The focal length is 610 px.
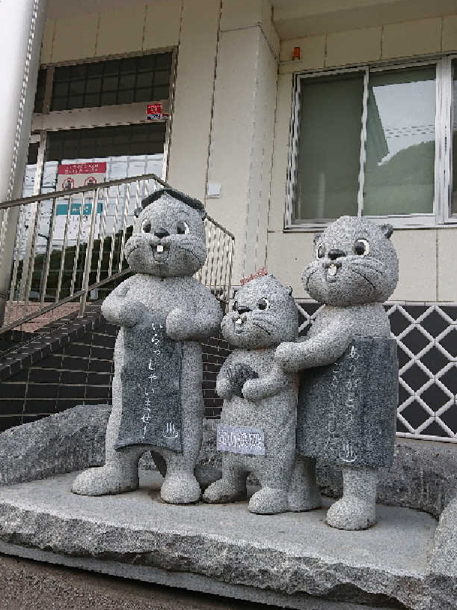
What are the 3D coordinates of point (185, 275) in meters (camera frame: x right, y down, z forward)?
(-0.24, -0.17, 3.37)

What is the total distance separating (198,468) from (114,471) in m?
0.48

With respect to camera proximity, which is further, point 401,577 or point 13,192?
point 13,192

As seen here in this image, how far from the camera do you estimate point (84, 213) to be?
20.4ft

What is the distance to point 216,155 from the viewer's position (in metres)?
6.64

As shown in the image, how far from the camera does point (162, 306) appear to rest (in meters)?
3.24

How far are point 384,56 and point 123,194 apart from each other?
3.37 metres

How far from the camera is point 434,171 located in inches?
251

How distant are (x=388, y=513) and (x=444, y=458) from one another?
486mm

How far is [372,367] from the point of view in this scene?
9.29ft

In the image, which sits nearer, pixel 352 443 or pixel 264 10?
pixel 352 443

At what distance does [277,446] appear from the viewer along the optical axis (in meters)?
2.93

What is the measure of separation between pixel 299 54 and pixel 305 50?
88 millimetres

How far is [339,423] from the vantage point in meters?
2.83

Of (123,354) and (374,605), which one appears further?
(123,354)

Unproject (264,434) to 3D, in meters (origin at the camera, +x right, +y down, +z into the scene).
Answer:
(0.17, 0.62, 2.93)

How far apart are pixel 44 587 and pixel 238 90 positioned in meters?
5.53

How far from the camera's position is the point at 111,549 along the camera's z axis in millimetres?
2435

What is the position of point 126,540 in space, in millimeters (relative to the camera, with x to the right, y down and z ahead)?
(-401, 920, 2428)

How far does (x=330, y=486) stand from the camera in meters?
3.61

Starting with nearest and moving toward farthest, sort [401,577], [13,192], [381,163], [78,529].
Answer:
[401,577], [78,529], [13,192], [381,163]

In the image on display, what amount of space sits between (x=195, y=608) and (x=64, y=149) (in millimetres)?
6472

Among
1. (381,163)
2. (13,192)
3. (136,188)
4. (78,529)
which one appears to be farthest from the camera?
(381,163)
